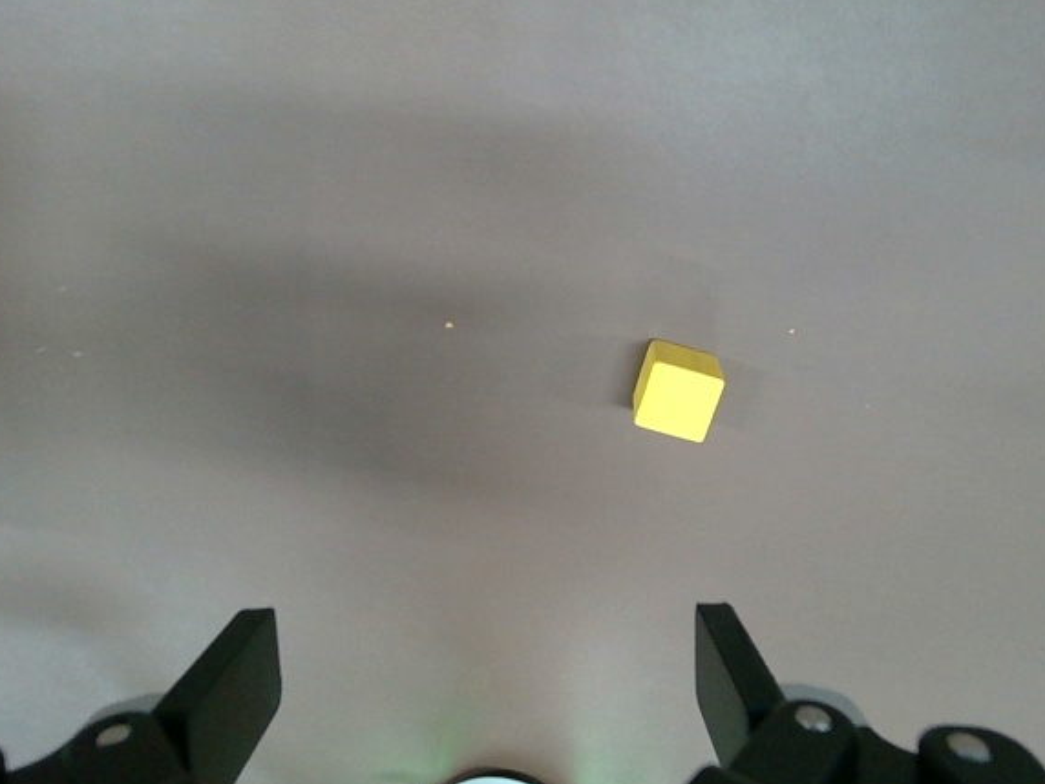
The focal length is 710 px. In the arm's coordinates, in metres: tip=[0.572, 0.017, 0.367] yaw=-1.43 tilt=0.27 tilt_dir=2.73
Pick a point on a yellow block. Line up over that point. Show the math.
Yellow block: pixel (682, 381)
Where the gripper would land: (586, 273)
Offset right in the image ≈ 0.068 m
Offset up in the image ≈ -0.062 m
Image right, in the arm's axes = (cos(yaw), sin(yaw)) = (cos(-1.43), sin(-1.43)) = (0.140, -0.990)
Image up, in the arm's axes = (-sin(yaw), cos(yaw)) = (0.990, 0.140)
Move = offset right · image right + offset up · image up = 0.068 · (0.140, -0.990) + (-0.062) · (0.990, 0.140) = (-0.052, -0.076) m
New position = tip + move = (0.572, 0.017) + (-0.052, -0.076) = (0.520, -0.059) m
Distance to move = √((-0.052)² + (-0.076)²) = 0.092 m
Lined up before moving (within 0.02 m)? 0.092 ≥ 0.02, so no
